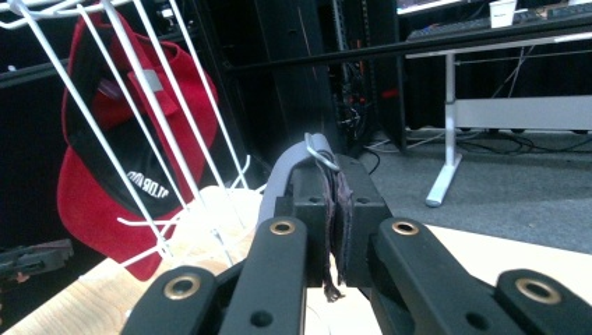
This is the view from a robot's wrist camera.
Q1. Is the red cap at x=105, y=173 more than 0.89 m from where the picture was taken?
A1. No

Q2. What's farther from the viewpoint: pixel x=400, y=20 or pixel x=448, y=225?
A2. Pixel x=400, y=20

Q3. From this vantage point, how far off is pixel x=278, y=94, in m? No need to be exact.
A3. 1.7 m

Q4. How far is pixel x=555, y=59 from where the picture was taken, in m? No need to be exact.
A4. 1.5 m

Q5. From the camera's viewpoint, is pixel x=430, y=91 closer in than pixel x=582, y=187?
A5. No

Q6. the depth at pixel x=568, y=64, in m? No need to be exact.
A6. 1.5 m

